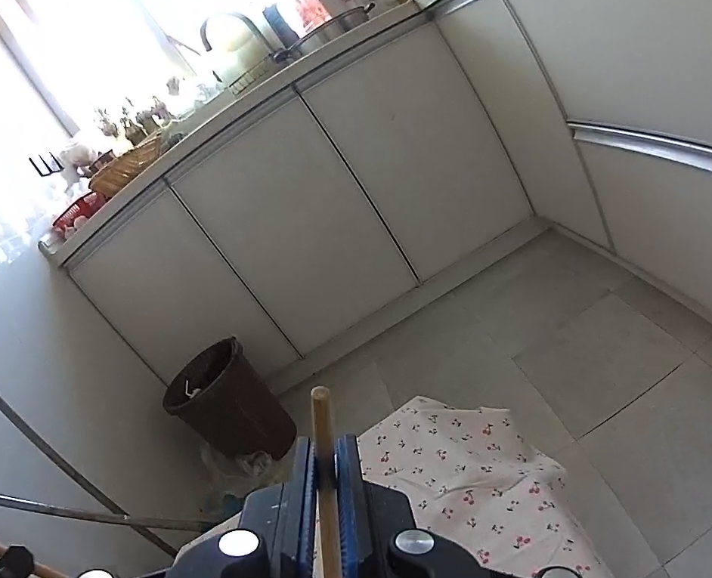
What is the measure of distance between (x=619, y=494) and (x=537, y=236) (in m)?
0.899

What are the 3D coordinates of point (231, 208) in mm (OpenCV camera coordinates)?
(-317, -213, 1162)

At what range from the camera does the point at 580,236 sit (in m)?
1.078

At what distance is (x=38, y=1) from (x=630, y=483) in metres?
2.454

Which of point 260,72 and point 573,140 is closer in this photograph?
point 573,140

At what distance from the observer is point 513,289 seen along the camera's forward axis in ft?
4.012

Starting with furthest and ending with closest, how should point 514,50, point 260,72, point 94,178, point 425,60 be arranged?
point 260,72 > point 94,178 > point 425,60 > point 514,50

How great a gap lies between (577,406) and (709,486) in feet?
1.047

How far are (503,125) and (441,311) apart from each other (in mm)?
554

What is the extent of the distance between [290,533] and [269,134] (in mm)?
1136

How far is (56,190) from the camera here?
1.319 metres

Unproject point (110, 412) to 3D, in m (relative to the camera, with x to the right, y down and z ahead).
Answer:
(-0.606, 0.294, 1.009)

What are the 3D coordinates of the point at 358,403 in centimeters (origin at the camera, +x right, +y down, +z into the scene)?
(0.8, 29.8, 119.0)

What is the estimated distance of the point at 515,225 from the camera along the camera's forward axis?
1.311m

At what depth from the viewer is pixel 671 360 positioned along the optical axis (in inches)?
29.01

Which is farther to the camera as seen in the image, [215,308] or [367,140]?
[215,308]

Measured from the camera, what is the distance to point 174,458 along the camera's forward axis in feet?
3.701

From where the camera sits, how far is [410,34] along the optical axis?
1065 millimetres

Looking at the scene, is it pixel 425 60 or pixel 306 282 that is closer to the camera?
pixel 425 60

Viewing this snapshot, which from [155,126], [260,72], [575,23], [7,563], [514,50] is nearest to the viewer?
[7,563]

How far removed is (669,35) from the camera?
1.371 ft

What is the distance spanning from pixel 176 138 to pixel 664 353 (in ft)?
4.787

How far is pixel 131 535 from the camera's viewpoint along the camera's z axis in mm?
806
